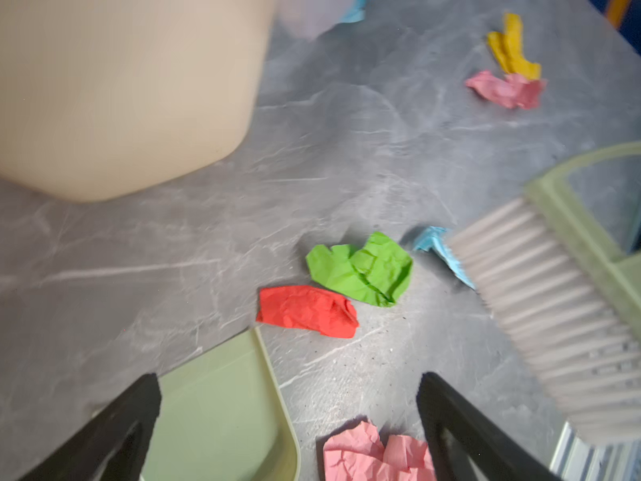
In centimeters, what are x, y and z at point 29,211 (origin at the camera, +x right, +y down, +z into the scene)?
(-22.9, -2.1, 18.6)

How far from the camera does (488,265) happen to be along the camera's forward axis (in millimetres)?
137

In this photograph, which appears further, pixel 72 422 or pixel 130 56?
pixel 72 422

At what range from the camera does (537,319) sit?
5.21 inches

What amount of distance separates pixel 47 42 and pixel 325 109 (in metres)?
0.237

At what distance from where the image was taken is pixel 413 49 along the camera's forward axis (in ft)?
1.072

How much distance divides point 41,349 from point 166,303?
0.091 meters

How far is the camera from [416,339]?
0.281 meters

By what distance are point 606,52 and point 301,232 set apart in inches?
20.67

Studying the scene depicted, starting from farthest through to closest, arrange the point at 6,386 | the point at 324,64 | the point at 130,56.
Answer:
the point at 324,64 → the point at 6,386 → the point at 130,56

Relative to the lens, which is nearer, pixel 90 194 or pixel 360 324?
pixel 90 194

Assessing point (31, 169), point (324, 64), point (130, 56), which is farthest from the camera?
point (324, 64)

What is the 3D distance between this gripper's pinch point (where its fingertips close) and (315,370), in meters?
0.162

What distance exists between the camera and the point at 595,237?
11.8 cm

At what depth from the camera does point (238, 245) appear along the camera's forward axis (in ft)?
0.772

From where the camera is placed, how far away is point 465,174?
327mm

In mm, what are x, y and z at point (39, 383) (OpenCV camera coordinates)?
(-208, 99, 177)

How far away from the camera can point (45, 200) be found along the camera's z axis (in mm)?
191

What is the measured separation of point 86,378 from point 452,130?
41.9 cm

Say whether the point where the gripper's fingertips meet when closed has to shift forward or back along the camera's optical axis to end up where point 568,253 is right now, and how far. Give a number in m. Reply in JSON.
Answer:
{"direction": "forward", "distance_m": 0.028}

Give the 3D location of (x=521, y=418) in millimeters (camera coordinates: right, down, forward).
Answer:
(205, 172, 308)

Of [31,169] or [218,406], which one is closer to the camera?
[31,169]

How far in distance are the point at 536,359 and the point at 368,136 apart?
0.225 m

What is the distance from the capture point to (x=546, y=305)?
0.129 meters

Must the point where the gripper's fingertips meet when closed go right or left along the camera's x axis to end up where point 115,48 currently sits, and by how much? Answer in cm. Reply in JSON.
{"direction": "left", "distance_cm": 5.9}

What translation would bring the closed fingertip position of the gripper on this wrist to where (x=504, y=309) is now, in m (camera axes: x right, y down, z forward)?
(0.097, -0.019, 0.043)

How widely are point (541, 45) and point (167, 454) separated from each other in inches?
23.99
